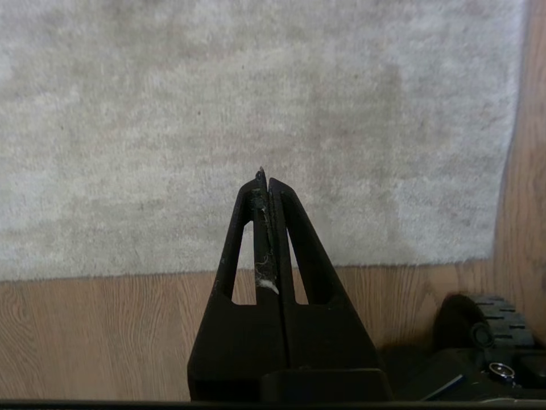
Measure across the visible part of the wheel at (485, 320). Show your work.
True size ≈ 12.7 cm
Opposite edges: (434, 322), (524, 320)
Size in the image = √((524 - 434)² + (322 - 320)²) = 90 px
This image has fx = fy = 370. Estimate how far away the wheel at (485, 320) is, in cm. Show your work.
Distance from the camera = focal length × true size / size in the image = 370 × 12.7 / 90 = 52.2 cm
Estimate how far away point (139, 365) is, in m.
0.639
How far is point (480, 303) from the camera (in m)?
0.495
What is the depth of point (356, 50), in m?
0.488
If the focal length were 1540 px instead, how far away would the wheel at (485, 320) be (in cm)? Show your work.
Distance from the camera = focal length × true size / size in the image = 1540 × 12.7 / 90 = 217.3 cm
